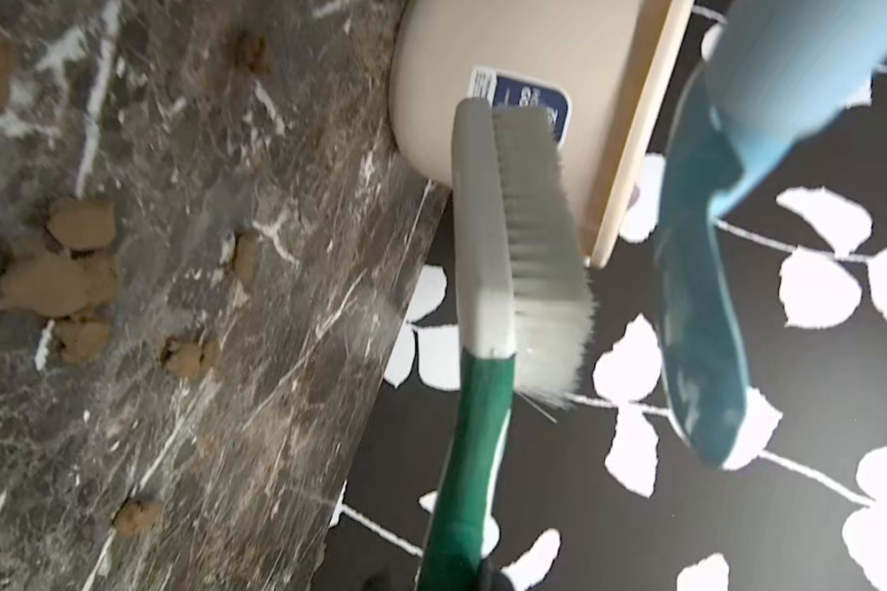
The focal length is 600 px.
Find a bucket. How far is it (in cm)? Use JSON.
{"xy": [525, 27], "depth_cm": 37.6}
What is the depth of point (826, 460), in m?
0.589
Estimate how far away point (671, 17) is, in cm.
33.9
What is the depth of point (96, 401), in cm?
25.2
